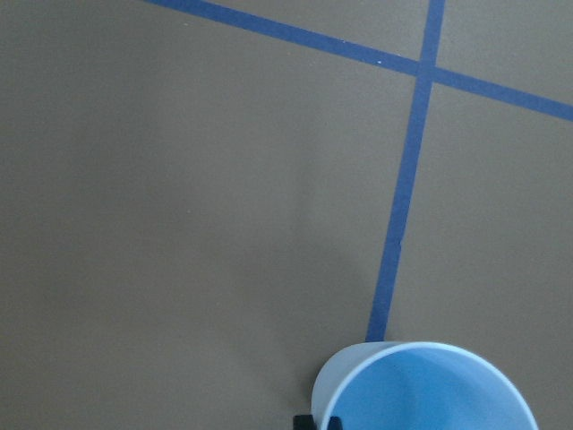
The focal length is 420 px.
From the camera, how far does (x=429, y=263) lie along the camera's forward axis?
0.760ft

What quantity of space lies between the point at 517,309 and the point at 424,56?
0.512ft

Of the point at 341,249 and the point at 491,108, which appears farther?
the point at 491,108

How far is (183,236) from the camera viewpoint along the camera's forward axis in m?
0.218

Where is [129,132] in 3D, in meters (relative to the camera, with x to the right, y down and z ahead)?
(-0.083, -0.045, 0.221)

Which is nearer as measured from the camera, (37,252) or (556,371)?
(37,252)

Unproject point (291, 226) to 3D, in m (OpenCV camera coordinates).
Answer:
(0.003, 0.005, 0.225)

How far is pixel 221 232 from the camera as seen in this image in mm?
220

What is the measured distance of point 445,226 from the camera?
235mm

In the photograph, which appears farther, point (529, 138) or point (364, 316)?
point (529, 138)

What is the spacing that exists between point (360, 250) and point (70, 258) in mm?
151

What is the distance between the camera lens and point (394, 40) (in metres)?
0.246

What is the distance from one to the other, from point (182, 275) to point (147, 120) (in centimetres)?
8.5

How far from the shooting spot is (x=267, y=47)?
0.236m

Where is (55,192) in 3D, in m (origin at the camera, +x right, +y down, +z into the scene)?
(-0.118, -0.013, 0.213)

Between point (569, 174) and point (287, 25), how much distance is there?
0.190 metres

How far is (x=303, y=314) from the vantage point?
0.722 feet

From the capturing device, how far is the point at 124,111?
22.2 centimetres

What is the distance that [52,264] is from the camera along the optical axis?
208mm

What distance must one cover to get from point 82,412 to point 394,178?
0.201 metres

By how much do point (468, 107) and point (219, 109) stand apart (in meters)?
0.146
